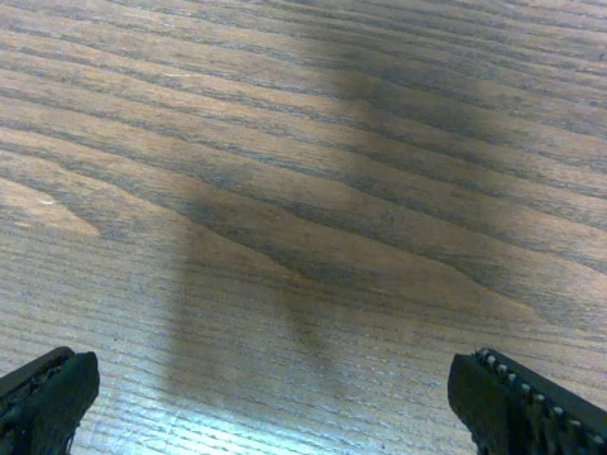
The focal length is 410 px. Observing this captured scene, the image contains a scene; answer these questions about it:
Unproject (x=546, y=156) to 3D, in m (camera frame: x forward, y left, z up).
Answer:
(0.155, -0.089, 0.026)

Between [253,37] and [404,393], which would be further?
[253,37]

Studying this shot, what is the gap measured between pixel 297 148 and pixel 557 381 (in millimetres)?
121

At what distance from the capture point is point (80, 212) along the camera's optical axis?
0.152 m

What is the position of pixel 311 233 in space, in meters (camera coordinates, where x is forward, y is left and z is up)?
(0.151, -0.003, -0.002)

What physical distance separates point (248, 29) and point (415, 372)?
0.474 ft

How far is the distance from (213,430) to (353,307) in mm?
65

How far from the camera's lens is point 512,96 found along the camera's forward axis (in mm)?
159

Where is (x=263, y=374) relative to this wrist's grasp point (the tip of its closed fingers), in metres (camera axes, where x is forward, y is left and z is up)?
(0.049, 0.007, -0.018)

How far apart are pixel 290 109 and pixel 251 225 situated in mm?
48

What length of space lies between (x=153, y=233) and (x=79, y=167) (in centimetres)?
4.1

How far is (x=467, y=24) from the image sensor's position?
16.4cm

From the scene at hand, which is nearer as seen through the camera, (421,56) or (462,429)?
(462,429)

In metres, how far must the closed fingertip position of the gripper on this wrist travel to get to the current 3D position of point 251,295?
0.055

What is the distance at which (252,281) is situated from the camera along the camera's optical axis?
0.486 feet

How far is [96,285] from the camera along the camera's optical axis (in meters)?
0.148

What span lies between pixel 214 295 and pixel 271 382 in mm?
37

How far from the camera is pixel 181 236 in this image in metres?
0.151

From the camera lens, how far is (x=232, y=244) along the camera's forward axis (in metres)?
0.150

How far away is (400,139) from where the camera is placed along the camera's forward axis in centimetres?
15.6

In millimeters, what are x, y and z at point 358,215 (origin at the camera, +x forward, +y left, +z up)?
(152, -20, 4)

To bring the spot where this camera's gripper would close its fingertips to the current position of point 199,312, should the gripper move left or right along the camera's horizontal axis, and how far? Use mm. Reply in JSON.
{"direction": "left", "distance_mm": 31}

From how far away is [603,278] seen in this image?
14.9cm

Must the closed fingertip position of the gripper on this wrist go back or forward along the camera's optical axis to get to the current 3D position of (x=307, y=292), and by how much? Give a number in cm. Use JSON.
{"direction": "forward", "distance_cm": 5.3}
